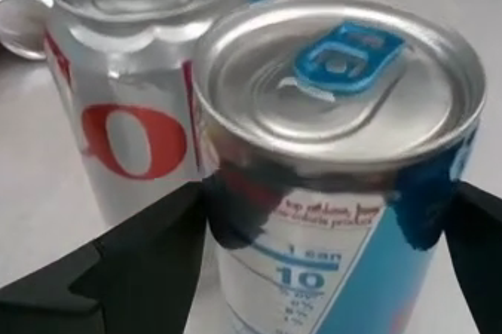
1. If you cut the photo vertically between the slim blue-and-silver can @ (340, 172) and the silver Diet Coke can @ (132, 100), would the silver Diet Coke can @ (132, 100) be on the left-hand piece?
yes
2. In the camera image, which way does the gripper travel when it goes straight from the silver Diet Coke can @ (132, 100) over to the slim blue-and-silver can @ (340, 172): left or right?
right
